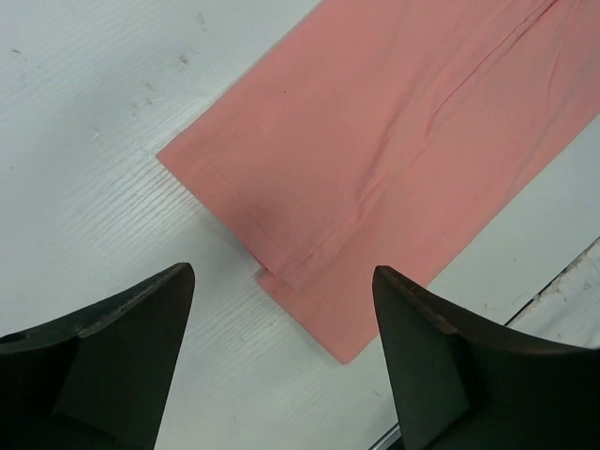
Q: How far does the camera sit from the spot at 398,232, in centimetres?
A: 28.8 centimeters
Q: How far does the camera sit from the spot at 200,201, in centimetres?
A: 25.8 centimeters
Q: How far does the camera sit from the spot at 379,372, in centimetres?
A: 29.9 centimeters
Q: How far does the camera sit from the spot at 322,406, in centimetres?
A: 29.2 centimeters
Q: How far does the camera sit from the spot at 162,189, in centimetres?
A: 25.3 centimeters
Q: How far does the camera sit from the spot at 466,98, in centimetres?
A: 28.7 centimeters
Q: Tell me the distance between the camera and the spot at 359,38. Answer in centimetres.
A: 26.7 centimeters
